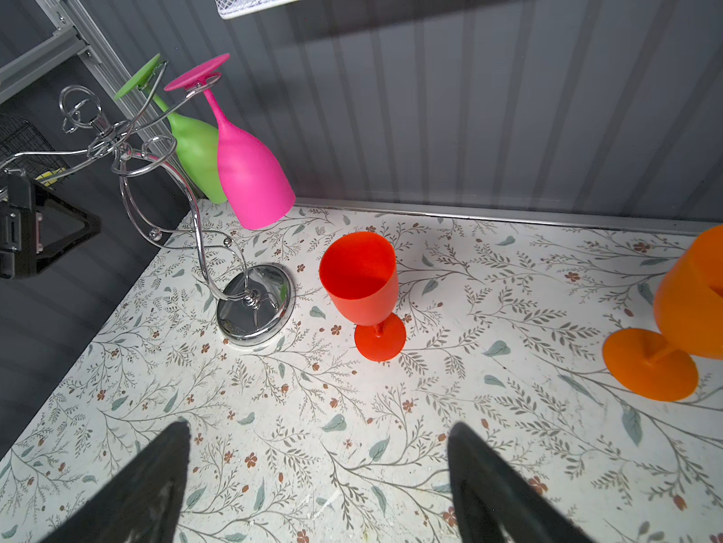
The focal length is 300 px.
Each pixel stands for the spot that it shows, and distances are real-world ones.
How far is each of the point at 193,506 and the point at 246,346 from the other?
0.672ft

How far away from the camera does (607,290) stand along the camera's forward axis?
17.17 inches

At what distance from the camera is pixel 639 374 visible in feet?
1.239

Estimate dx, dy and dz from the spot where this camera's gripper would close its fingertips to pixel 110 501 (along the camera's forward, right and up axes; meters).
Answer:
(-0.036, -0.038, 0.003)

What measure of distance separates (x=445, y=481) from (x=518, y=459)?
0.079 metres

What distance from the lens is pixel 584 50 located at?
1.199ft

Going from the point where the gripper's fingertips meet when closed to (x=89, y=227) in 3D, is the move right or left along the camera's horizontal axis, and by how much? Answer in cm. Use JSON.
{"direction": "left", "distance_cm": 22.6}

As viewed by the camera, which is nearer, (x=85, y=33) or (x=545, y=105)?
(x=545, y=105)

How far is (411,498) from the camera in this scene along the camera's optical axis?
347 millimetres

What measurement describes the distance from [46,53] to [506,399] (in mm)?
868

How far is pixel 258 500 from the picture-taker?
365 mm

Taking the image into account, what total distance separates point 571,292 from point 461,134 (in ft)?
0.830

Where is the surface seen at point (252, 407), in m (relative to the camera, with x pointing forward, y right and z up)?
(0.429, -0.162, -0.186)

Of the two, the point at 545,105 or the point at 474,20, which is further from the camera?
the point at 545,105

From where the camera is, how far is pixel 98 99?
543 mm

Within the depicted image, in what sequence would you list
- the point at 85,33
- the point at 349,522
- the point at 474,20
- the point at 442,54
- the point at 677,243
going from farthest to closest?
the point at 85,33, the point at 677,243, the point at 442,54, the point at 474,20, the point at 349,522

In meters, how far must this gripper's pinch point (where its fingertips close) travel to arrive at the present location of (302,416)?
0.352

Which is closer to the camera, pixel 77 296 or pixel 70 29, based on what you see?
pixel 70 29

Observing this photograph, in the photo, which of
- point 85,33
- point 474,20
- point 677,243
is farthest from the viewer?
point 85,33

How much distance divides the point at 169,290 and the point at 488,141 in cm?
64.1

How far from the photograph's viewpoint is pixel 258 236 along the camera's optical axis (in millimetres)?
629

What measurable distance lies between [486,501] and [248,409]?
42.4cm

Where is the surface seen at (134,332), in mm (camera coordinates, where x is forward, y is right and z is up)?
(548, -452, -115)

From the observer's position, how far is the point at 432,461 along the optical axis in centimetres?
36.3

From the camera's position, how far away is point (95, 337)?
0.561 meters

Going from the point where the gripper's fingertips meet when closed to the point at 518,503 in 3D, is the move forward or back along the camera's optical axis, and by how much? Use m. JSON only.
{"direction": "back", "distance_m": 0.025}

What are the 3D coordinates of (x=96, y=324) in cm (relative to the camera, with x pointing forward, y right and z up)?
(60.0, -59.1, -11.0)
